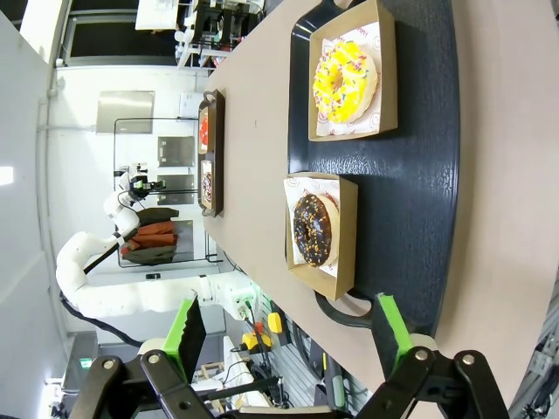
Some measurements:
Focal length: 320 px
The distance between the lens and point (443, 233) is 10.0 inches.
The camera sees point (449, 99) at a depth of 9.2 inches.
Looking at point (371, 230) and point (277, 180), the one further back is point (277, 180).
